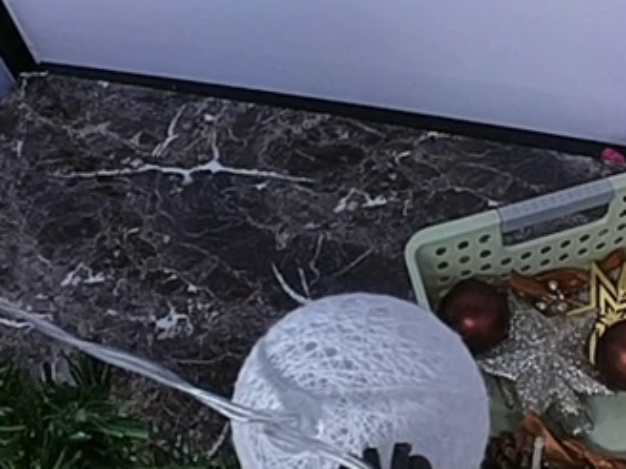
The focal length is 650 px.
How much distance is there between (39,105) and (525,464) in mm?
643

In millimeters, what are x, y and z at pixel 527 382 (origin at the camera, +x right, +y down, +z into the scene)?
(136, 98, 402)

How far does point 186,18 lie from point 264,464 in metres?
0.595

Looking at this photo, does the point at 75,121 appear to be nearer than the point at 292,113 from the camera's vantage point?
No

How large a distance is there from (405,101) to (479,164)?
11.0 cm

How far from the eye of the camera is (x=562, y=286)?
442mm

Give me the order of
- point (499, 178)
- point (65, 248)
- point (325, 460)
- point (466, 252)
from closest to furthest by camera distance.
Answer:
point (325, 460) < point (466, 252) < point (499, 178) < point (65, 248)

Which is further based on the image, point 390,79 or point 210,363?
point 390,79

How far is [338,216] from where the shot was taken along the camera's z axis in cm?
53.5

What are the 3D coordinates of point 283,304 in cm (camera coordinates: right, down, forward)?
(-2.3, 5.3, 49.7)

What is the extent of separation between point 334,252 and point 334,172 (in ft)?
0.273

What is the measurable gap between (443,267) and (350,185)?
5.95 inches

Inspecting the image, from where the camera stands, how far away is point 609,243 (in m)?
0.438

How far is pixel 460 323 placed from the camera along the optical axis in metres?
0.409

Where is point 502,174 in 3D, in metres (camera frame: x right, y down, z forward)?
(0.157, -0.048, 0.523)

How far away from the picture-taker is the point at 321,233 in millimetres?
529

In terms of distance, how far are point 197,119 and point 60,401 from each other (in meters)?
0.454

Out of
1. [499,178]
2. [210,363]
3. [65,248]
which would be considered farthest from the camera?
[65,248]

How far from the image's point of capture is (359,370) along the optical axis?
4.31 inches

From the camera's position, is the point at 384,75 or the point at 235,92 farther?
the point at 235,92

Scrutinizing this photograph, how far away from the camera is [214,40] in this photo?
64.4 centimetres

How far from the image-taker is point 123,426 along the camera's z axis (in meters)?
0.227

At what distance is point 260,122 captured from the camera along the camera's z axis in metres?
0.620
